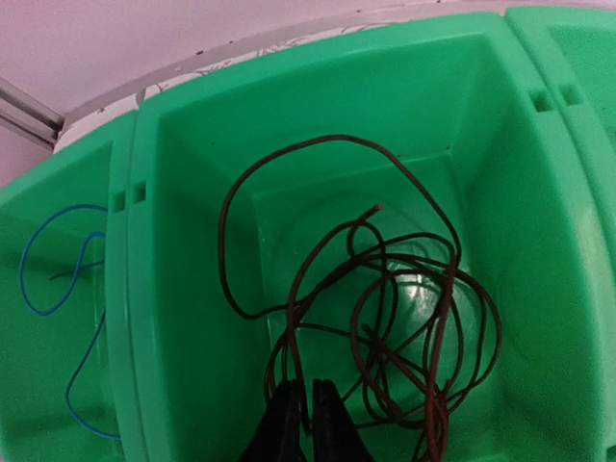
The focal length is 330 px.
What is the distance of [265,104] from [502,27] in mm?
75

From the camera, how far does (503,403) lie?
10.6 centimetres

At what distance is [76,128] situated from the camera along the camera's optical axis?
0.232m

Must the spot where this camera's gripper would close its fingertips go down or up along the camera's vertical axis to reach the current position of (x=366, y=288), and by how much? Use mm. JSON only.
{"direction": "up", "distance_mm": 25}

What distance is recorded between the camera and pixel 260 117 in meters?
0.101

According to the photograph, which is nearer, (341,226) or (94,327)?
(341,226)

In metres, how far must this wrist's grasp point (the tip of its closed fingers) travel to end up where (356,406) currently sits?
0.047

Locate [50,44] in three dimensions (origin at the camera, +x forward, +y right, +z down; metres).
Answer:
(0.184, -0.208, -0.149)

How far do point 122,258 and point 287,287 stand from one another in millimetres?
79

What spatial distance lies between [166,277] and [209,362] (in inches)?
1.23

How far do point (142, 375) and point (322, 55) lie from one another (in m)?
0.098

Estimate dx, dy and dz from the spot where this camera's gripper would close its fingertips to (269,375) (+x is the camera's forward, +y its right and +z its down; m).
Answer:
(0.033, -0.015, 0.010)

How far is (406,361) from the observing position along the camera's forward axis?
12.5cm

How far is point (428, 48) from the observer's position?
0.077m

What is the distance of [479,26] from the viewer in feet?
0.234

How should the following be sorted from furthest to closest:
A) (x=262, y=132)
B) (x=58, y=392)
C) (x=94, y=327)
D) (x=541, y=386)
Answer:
(x=94, y=327), (x=58, y=392), (x=262, y=132), (x=541, y=386)

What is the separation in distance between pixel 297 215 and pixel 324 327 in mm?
53

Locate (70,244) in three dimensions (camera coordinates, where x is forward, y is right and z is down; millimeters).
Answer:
(159, -137, 11)

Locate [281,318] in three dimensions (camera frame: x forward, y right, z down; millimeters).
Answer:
(143, -10, 41)

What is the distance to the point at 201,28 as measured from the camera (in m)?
0.210

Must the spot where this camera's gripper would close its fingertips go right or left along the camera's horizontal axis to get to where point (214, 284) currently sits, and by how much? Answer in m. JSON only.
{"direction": "left", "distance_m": 0.031}

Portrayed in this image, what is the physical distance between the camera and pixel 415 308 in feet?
0.427

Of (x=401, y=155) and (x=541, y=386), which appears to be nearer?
(x=541, y=386)

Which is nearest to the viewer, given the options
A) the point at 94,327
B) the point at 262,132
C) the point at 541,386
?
the point at 541,386

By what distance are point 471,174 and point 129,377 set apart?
0.449 feet

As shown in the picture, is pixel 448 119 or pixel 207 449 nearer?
pixel 207 449

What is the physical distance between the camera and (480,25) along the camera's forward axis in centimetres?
7.1
